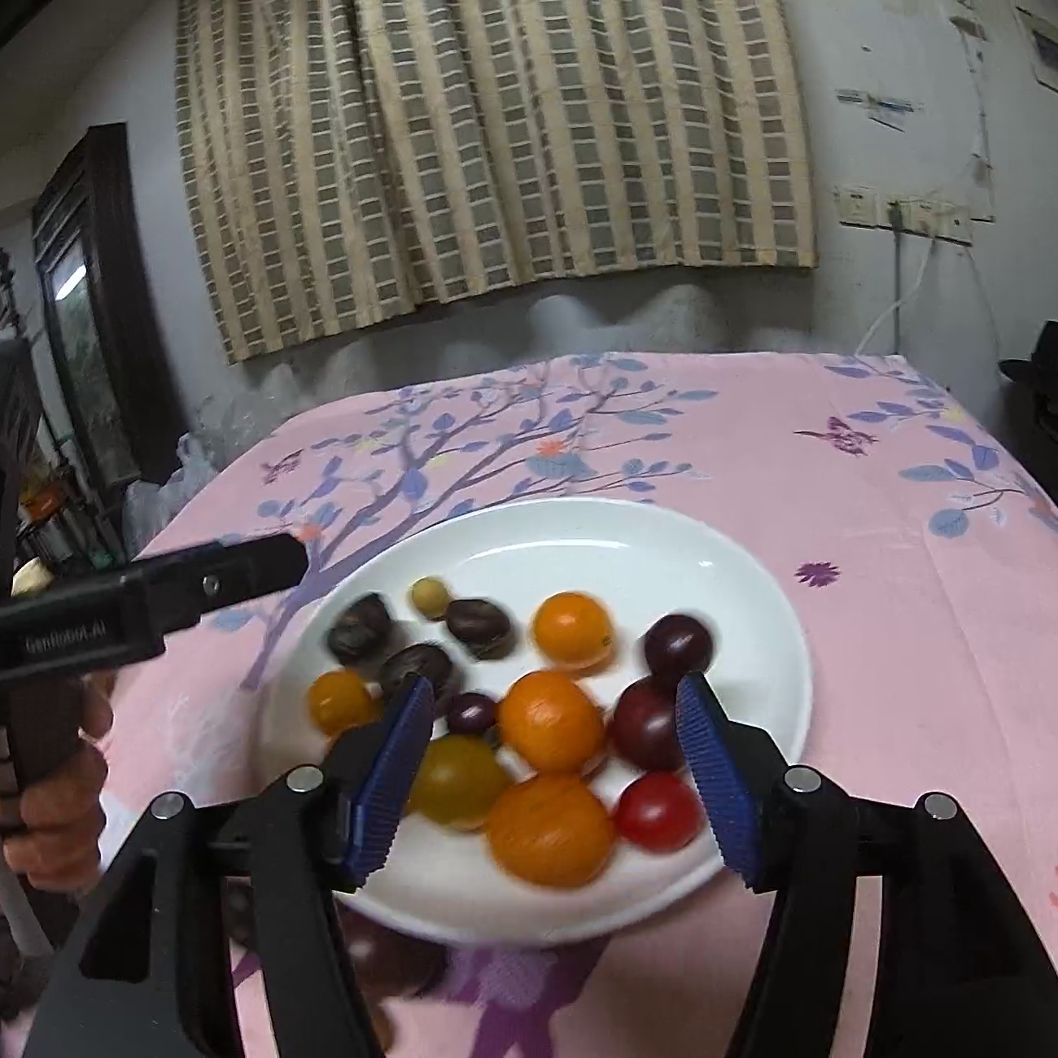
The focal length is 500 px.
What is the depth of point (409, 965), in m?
0.121
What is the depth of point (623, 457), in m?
0.410
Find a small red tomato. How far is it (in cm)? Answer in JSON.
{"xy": [654, 812], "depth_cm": 14.9}
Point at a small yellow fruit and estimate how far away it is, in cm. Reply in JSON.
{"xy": [430, 596], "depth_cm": 27.6}
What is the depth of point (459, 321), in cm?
102.6
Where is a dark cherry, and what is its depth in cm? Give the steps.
Pixel: (679, 641)
Edge pixels: (646, 666), (709, 629)
Apparent size = sqrt((709 - 646)**2 + (666 - 629)**2) = 73 px
True size ~ 2.5 cm
Distance = focal length * true size / apparent size = 500 * 2.5 / 73 = 17.1 cm
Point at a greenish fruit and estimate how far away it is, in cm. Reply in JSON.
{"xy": [459, 780], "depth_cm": 16.5}
